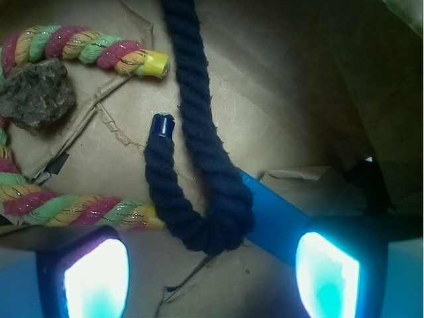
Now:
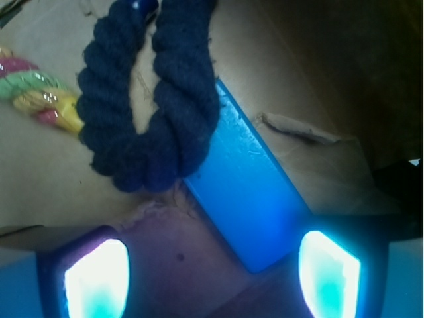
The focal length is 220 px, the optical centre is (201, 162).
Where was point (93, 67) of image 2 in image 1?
[160, 189]
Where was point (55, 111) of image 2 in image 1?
[143, 222]
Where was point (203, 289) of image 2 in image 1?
[267, 284]
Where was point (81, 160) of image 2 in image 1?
[166, 241]
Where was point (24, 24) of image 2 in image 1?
[85, 169]
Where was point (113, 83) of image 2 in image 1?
[174, 191]
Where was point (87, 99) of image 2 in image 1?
[165, 210]
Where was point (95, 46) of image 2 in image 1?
[154, 174]
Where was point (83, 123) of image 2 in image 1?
[164, 222]
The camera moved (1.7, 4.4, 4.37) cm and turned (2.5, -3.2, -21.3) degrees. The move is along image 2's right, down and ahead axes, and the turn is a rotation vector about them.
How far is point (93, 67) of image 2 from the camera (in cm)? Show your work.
In image 1: (160, 189)
Lens distortion: too large to triangulate
Depth by eye ≈ 7.5 cm
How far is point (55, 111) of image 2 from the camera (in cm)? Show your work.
In image 1: (143, 222)
Lens distortion: too large to triangulate
Depth by eye ≈ 7.5 cm
